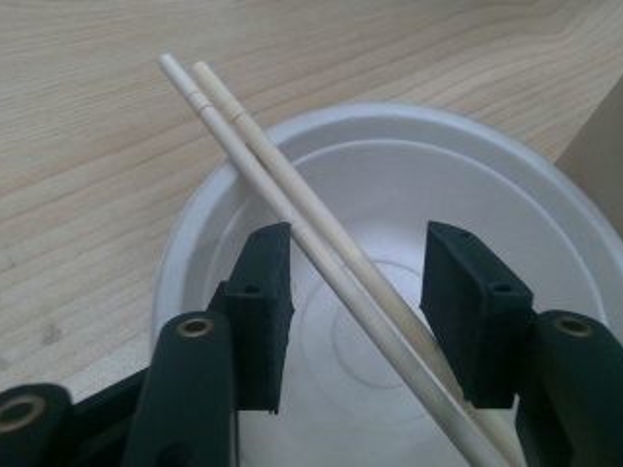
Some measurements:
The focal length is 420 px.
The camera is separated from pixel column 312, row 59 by 209 millimetres.
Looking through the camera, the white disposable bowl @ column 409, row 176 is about 149 millimetres away.
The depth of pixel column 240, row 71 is 201 millimetres.
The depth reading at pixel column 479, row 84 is 215 millimetres.
